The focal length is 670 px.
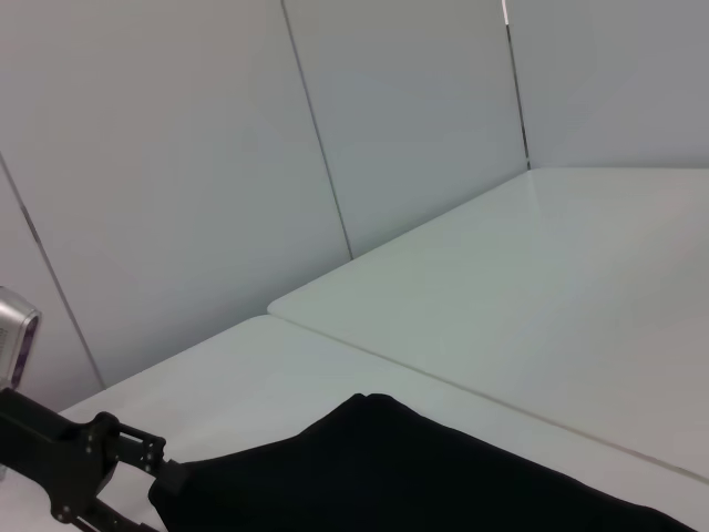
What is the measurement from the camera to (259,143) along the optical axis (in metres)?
0.924

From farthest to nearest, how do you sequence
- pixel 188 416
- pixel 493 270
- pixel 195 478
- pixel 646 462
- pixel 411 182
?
1. pixel 411 182
2. pixel 493 270
3. pixel 188 416
4. pixel 195 478
5. pixel 646 462

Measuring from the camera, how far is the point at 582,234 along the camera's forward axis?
0.870 meters

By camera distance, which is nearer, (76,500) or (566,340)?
(76,500)

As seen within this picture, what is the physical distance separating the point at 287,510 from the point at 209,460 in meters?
0.116

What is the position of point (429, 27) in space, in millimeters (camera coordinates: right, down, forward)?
(104, -369, 1034)

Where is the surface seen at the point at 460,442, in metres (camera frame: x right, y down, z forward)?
(0.076, 0.134, 0.516)

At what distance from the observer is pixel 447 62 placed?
106.7cm

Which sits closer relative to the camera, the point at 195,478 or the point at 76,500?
the point at 76,500

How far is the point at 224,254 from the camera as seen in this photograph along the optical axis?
92.8cm

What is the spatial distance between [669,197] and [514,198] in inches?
9.39

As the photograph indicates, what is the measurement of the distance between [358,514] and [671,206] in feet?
2.066

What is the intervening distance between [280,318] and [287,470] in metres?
0.352

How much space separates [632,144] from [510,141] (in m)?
0.209

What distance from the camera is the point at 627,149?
1.052 m

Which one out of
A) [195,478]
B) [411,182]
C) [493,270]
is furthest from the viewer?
[411,182]

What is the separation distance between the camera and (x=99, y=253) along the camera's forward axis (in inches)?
33.07

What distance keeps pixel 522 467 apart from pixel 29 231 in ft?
2.042

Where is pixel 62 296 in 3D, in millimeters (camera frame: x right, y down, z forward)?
(-365, 35, 828)

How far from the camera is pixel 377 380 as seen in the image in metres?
0.651

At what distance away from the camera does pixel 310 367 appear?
28.19 inches

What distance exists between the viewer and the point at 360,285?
0.903 meters

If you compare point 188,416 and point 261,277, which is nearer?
point 188,416
